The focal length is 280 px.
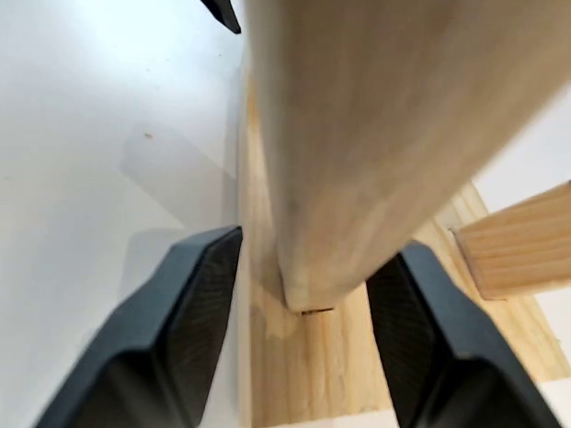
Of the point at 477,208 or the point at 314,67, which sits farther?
the point at 477,208

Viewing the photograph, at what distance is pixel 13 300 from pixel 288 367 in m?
0.11

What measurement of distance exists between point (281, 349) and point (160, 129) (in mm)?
144

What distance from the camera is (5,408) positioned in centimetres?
8.7

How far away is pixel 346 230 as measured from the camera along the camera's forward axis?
5.6 cm

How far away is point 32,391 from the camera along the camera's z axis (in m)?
0.09

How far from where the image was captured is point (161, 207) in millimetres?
142

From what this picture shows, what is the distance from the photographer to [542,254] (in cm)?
12.0

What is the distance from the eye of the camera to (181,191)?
0.492 feet

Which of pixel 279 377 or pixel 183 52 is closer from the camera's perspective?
pixel 279 377

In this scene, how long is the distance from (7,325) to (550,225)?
0.22 metres

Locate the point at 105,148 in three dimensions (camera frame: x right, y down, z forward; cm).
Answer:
(-9.8, -3.5, 15.6)

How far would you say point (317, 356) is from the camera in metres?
0.11

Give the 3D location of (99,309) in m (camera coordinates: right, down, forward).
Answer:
(-0.072, 0.037, 0.110)

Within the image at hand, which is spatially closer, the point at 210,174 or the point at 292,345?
the point at 292,345

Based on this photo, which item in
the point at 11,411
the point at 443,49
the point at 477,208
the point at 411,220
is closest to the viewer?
the point at 443,49

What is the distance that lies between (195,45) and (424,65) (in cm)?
25.0

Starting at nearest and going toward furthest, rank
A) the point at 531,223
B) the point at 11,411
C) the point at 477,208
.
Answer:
the point at 11,411
the point at 531,223
the point at 477,208

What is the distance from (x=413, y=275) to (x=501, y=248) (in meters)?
0.11

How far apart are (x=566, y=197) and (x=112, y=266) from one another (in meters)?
0.20

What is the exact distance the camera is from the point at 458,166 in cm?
4.3

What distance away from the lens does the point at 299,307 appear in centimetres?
10.6

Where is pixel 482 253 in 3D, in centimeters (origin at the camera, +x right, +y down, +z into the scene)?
(10.5, 2.1, 14.6)
